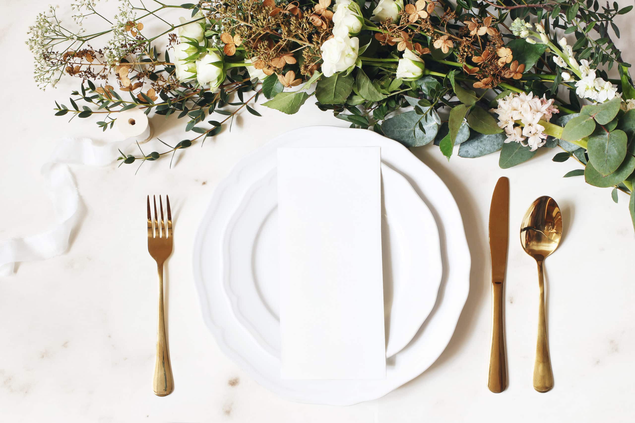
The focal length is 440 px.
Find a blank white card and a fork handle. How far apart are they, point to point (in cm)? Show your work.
Blank white card: pixel (331, 263), depth ≈ 41.9 cm
Fork handle: pixel (162, 351), depth ≈ 43.9 cm
Difference across the image ≈ 19.1 cm
Depth difference = 43.9 − 41.9 = 2.0 cm
Total distance = √(difference across the image² + depth difference²) = √(19.1² + 2.0²) = 19.2 cm
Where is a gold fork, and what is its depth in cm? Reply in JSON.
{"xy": [161, 256], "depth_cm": 44.4}
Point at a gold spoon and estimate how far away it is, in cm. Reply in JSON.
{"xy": [539, 248], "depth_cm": 41.8}
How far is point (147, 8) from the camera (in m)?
0.453
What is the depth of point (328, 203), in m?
0.419
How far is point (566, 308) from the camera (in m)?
0.425
